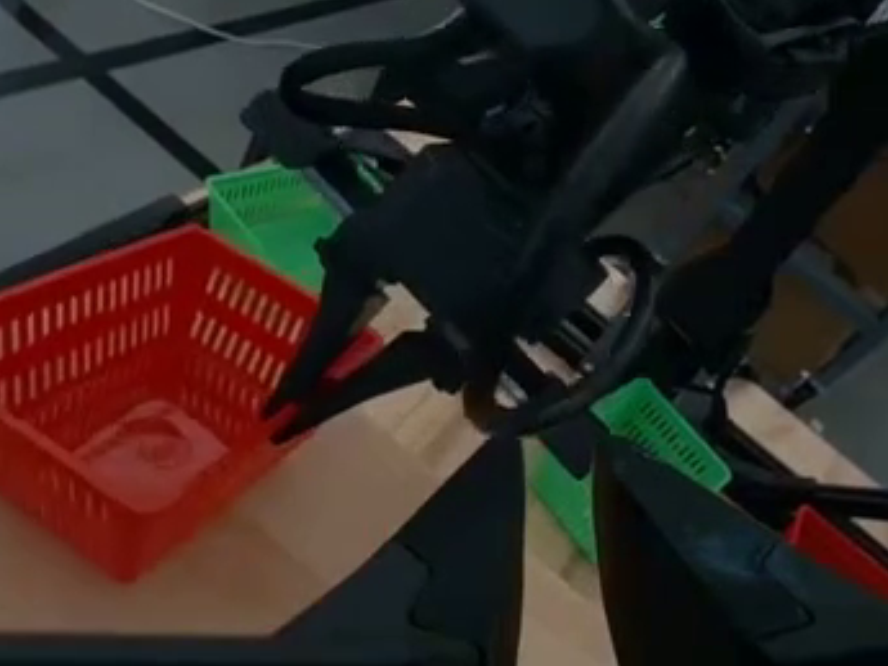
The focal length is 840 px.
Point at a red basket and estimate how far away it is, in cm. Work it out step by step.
Position in the image: (101, 374)
Endpoints: (82, 263), (187, 536)
Apparent span = sqrt((187 - 82)^2 + (536 - 263)^2) = 292 px
Actual span: about 12.0 cm
Distance from the camera = focal length * actual span / apparent span = 840 * 12.0 / 292 = 34.5 cm
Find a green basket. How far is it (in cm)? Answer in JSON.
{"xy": [631, 412], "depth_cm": 74.6}
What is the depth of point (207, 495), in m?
0.324
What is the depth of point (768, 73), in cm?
27.3
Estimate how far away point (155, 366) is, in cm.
39.1
